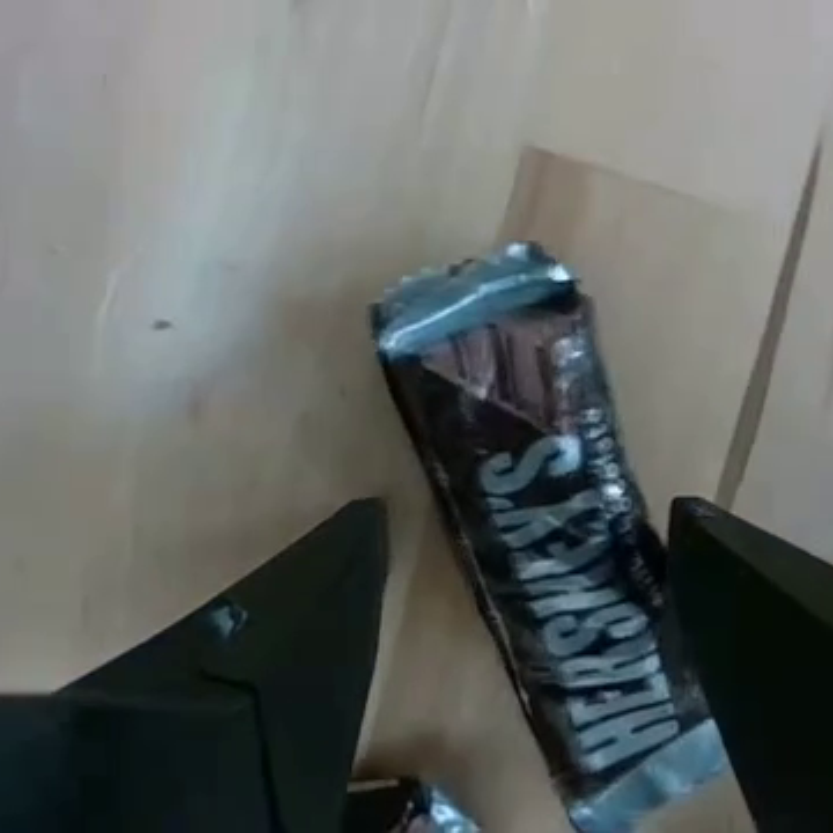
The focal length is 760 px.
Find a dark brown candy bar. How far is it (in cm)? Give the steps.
Pixel: (547, 558)
Edges: (467, 573), (646, 509)
Apparent span = √((646 - 467)² + (573 - 509)²) = 190 px
True span ≈ 2.6 cm
Distance = focal length · true span / apparent span = 760 · 2.6 / 190 = 10.4 cm
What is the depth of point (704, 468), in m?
0.116
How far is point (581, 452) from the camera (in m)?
0.098
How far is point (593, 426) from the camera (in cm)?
9.9
